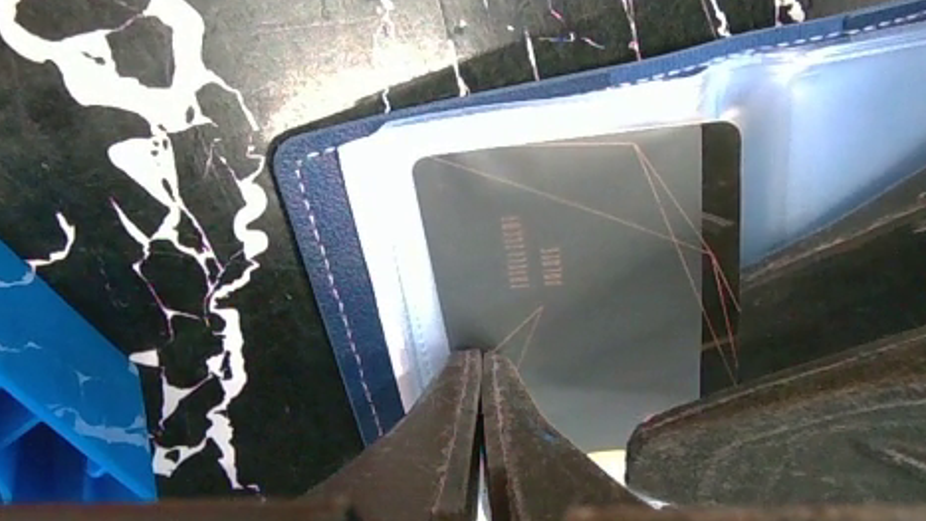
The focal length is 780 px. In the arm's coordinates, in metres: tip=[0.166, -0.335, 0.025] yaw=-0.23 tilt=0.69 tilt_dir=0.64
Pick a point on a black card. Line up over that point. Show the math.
Black card: at (585, 252)
Going straight down, the gripper lands at: (479, 372)
Gap right in the image ≈ 0.021 m
Gap up in the image ≈ 0.021 m
Image right, in the arm's axes = (cos(yaw), sin(yaw)) = (cos(-0.23), sin(-0.23)) = (0.974, -0.228)
Image up, in the arm's axes = (-sin(yaw), cos(yaw)) = (0.228, 0.974)
Move = gap right * image right + gap up * image up = 0.021 * (0.974, -0.228) + 0.021 * (0.228, 0.974) = (0.025, 0.016) m
Goal = tip + move = (0.166, -0.335) + (0.025, 0.016) = (0.191, -0.319) m
Distance to move = sqrt(0.025^2 + 0.016^2) = 0.030 m
Lined up before the move (within 0.02 m)? 0.030 >= 0.02, so no
